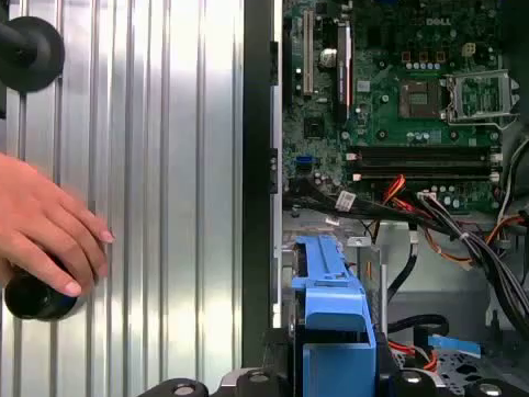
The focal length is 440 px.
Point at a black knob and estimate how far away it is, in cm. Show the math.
Location: (38, 298)
Opposite edges: (6, 287), (66, 317)
Apparent span = sqrt((66 - 6)^2 + (317 - 287)^2) = 67 px
True span: about 6.3 cm
Depth = focal length * true span / apparent span = 440 * 6.3 / 67 = 41.4 cm
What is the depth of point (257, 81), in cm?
30.1
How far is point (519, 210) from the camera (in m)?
0.45
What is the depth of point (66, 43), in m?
0.48
